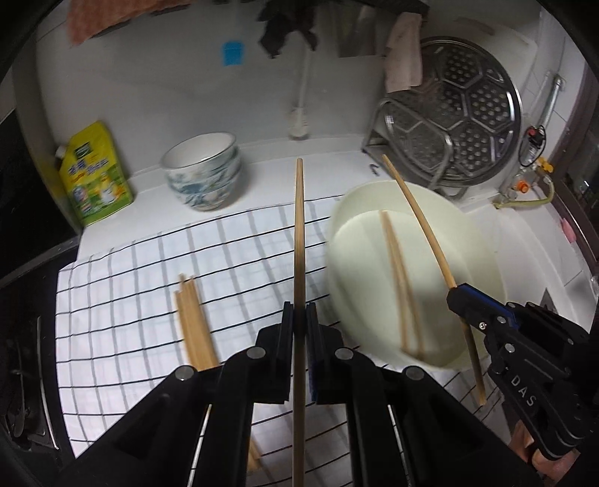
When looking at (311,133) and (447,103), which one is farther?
(311,133)

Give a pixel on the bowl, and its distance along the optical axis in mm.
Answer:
(483,263), 285 mm

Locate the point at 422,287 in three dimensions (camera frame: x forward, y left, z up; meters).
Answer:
(0.285, -0.172, -0.050)

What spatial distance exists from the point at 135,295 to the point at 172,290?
0.190ft

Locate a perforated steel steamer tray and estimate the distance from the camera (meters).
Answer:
[456, 112], 0.280 meters

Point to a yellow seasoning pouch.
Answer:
(93, 176)

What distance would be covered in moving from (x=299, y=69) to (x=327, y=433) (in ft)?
1.765

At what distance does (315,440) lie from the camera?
18.4cm

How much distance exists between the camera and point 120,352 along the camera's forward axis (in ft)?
0.662

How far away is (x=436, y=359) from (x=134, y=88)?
580mm

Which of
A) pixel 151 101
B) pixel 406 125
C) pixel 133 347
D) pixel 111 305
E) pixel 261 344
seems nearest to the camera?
pixel 261 344

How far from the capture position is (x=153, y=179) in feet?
1.176

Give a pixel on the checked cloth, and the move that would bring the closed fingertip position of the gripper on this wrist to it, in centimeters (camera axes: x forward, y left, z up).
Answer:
(124, 299), offset (11.1, 23.8, -3.1)

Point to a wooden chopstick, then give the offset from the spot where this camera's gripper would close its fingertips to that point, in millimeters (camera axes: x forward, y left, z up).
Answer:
[299,231], offset (20, -1, 48)

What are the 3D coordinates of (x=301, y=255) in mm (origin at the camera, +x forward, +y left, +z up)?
(143, -2, -2)

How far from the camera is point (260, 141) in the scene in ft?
1.362

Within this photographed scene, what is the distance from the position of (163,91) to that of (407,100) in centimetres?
45.8

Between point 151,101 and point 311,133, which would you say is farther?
point 311,133

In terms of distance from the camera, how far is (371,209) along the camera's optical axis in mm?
353

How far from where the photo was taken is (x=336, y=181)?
43.7 cm

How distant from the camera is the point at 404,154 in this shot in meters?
0.417

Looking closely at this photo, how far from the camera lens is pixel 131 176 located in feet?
1.090
